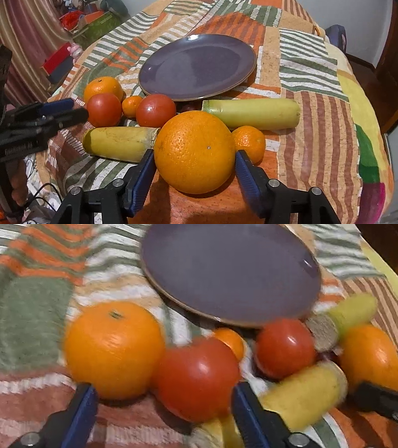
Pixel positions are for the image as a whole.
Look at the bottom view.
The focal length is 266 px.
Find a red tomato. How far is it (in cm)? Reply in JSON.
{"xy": [198, 378], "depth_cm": 13.3}
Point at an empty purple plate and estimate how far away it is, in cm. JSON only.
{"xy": [230, 265], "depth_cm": 26.4}
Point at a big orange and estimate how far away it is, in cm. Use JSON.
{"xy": [115, 350], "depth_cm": 14.6}
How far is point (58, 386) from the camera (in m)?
0.16
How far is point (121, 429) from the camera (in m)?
0.15
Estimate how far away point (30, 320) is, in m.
0.19
